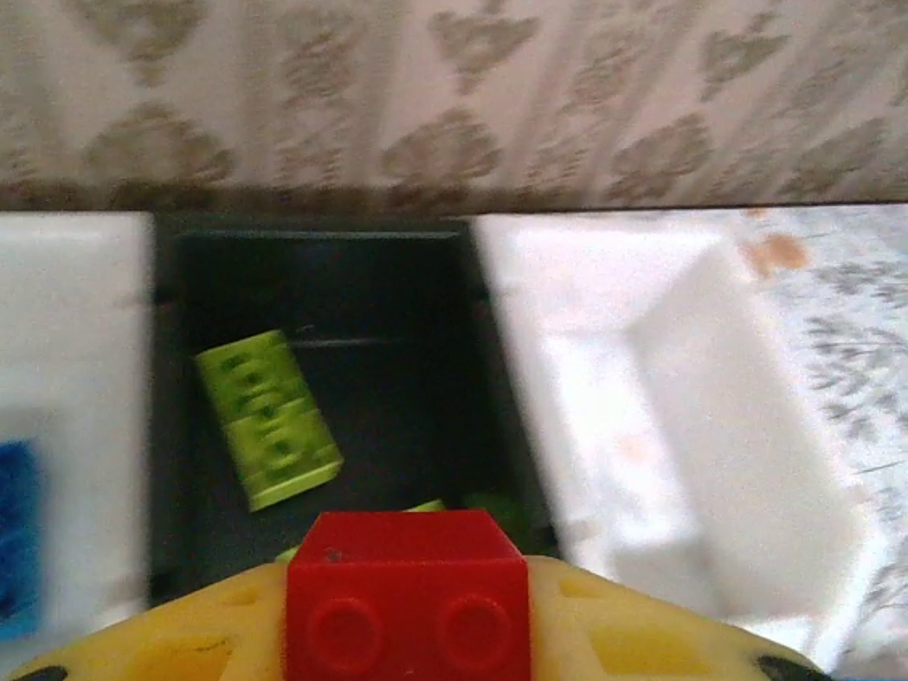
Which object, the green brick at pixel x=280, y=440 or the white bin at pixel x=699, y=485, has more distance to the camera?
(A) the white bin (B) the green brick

A

